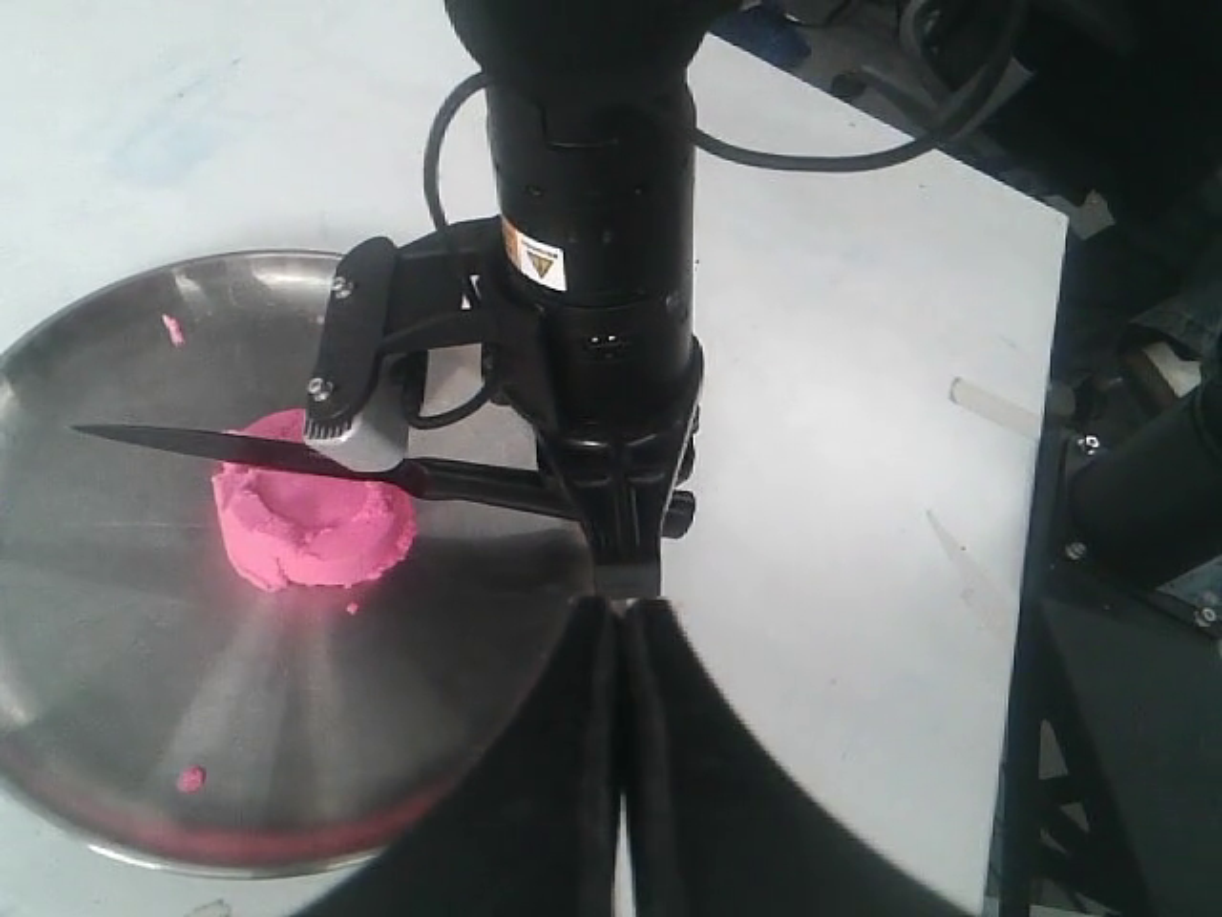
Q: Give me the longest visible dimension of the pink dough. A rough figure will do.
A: Maybe 70 mm.
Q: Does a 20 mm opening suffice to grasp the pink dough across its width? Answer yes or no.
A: no
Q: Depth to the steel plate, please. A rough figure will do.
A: Estimated at 328 mm.
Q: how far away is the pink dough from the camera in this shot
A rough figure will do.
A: Close to 347 mm.
